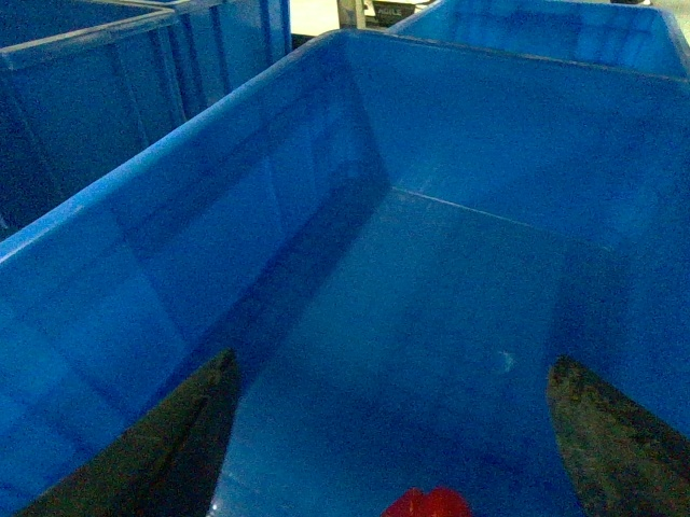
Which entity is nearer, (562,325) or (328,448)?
(328,448)

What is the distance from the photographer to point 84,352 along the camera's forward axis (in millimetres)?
246

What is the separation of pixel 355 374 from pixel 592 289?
0.754 feet

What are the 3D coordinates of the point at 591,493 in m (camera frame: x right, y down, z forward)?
(0.047, 0.044, 0.084)

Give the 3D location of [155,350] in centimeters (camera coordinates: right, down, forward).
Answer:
(-13.6, 5.6, 30.0)

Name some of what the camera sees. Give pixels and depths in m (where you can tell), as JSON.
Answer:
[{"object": "red block", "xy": [427, 502]}, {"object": "ribbed blue crate", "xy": [129, 248], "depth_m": 0.258}]

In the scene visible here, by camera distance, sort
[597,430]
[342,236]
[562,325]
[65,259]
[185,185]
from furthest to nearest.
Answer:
[342,236], [562,325], [185,185], [65,259], [597,430]

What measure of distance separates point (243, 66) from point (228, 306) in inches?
21.73

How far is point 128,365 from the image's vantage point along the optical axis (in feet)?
0.915

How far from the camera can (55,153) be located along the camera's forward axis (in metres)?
0.474

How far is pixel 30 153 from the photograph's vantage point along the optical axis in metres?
0.449

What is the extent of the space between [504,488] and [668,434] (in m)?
0.237

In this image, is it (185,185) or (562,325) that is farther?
(562,325)

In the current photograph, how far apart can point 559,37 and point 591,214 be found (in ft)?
1.434

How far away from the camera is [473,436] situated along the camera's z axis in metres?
0.301

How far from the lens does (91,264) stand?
0.779ft

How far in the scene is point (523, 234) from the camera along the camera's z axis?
1.445 feet

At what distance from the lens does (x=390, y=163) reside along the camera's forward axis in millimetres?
476
